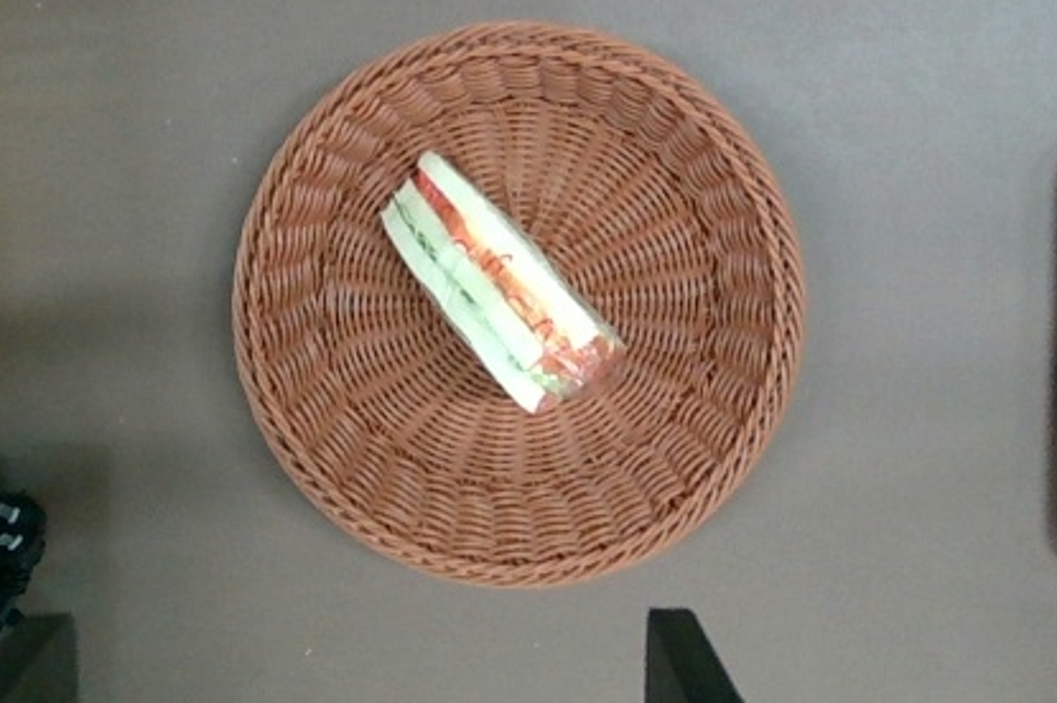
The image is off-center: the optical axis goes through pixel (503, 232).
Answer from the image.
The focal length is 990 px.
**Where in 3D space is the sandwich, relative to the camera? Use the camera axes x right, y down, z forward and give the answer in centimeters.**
(-0.3, 2.3, 46.5)

